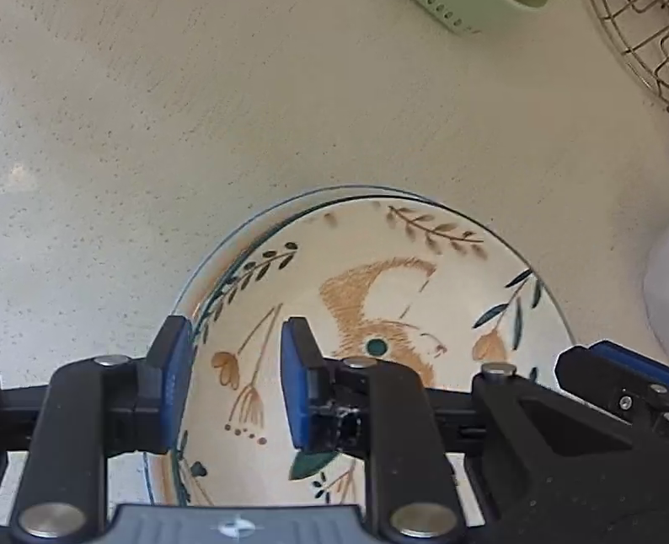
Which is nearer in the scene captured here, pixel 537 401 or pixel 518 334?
pixel 537 401

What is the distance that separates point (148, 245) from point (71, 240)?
33 mm

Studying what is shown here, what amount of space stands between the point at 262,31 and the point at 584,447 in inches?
10.91

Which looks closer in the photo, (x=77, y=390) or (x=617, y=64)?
(x=77, y=390)

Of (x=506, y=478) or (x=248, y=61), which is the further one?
(x=248, y=61)

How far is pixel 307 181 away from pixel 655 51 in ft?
1.316

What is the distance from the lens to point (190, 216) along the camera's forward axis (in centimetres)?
26.6

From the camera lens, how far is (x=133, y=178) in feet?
0.846

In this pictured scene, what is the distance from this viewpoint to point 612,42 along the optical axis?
46.1 cm

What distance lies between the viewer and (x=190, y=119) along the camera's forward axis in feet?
0.911

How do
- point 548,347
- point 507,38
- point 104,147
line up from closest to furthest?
point 104,147 < point 548,347 < point 507,38

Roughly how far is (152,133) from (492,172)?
194 millimetres

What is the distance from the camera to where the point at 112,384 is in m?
0.098

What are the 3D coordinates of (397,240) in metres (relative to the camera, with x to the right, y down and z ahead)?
(0.026, -0.013, 0.264)

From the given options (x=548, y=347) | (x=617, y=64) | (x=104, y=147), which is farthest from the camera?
(x=617, y=64)

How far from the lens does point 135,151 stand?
261mm

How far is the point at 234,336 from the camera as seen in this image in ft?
0.742

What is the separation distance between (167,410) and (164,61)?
223 mm

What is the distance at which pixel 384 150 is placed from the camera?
32.3 cm

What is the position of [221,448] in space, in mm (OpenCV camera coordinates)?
(-38, 63, 216)

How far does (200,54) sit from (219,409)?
0.171 m

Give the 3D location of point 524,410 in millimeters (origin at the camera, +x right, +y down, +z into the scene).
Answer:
(31, 23, 98)

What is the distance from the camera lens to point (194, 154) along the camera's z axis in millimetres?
274
